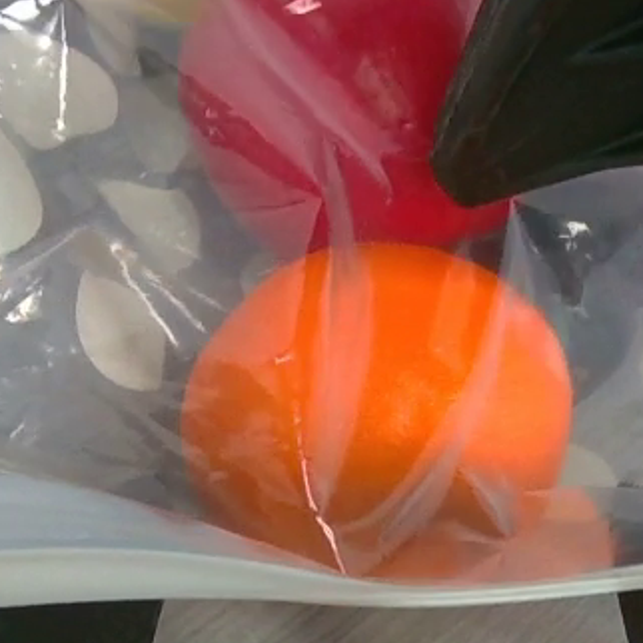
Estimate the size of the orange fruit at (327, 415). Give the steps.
Physical span ≈ 7.3 cm
Edges: (186, 454), (562, 353)
Span in the image = √((562 − 186)² + (454 − 353)²) = 389 px
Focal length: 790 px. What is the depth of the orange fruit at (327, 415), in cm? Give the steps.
Depth = focal length × physical span / span in the image = 790 × 7.3 / 389 = 14.8 cm
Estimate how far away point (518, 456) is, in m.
0.142
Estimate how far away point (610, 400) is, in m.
0.233
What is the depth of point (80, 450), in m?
0.169
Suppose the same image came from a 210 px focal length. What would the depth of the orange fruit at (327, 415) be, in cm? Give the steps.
Depth = focal length × physical span / span in the image = 210 × 7.3 / 389 = 3.9 cm
